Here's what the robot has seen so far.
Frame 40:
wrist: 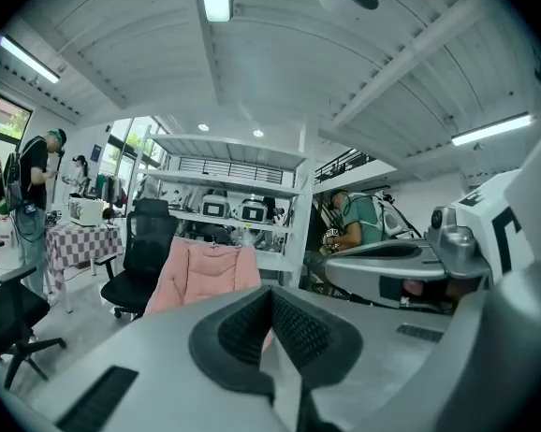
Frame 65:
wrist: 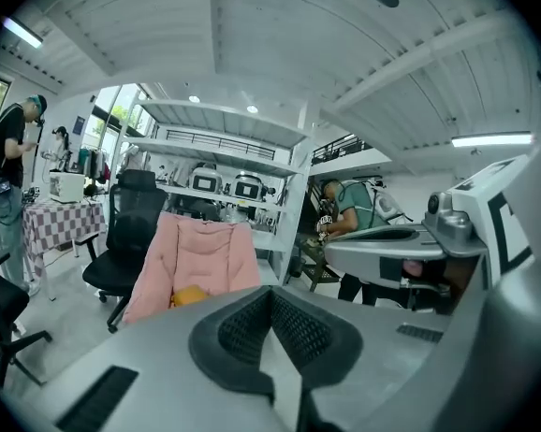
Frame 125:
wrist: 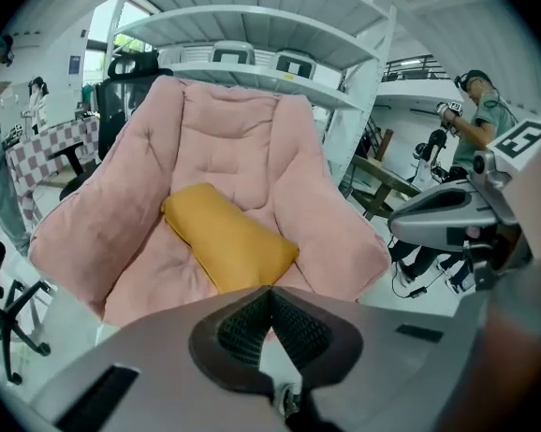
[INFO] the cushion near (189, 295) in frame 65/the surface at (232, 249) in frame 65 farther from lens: The surface at (232, 249) in frame 65
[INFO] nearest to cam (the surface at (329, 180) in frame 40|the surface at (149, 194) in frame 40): The surface at (149, 194) in frame 40
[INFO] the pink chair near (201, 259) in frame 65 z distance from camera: 0.9 m
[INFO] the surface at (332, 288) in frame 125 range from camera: 0.2 m
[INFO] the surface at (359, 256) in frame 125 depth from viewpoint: 0.2 m
